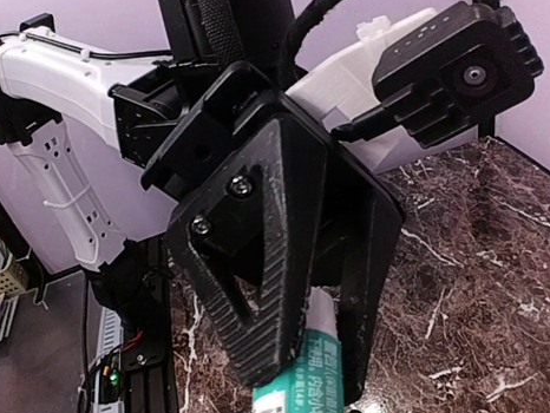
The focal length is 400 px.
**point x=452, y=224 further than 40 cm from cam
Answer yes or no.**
yes

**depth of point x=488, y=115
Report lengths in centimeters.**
12.3 cm

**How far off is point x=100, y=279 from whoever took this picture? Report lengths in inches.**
19.1 in

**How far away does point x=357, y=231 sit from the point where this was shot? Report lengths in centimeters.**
14.3 cm

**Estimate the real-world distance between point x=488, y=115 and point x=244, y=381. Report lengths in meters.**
0.113 m

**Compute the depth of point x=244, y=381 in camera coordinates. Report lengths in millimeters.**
93 mm

